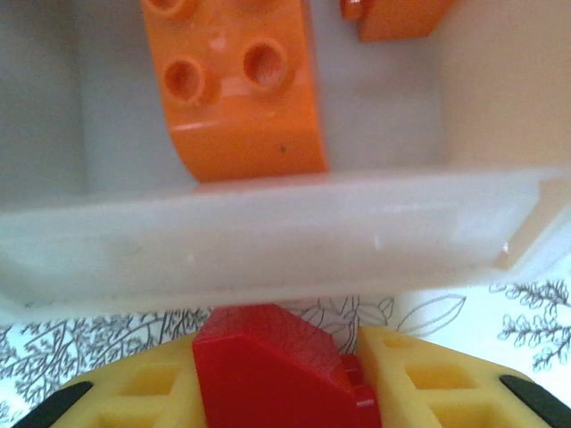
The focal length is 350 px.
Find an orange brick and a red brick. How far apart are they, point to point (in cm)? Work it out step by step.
Orange brick: at (242, 89), depth ≈ 6.7 cm
Red brick: at (259, 375), depth ≈ 6.5 cm
Gap in the image plane ≈ 5.4 cm
Depth gap = 6.7 − 6.5 = 0.2 cm
Total distance = √(gap in the image plane² + depth gap²) = √(5.4² + 0.2²) = 5.4 cm
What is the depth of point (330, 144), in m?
0.094
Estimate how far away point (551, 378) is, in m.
0.097
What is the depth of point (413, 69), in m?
0.093
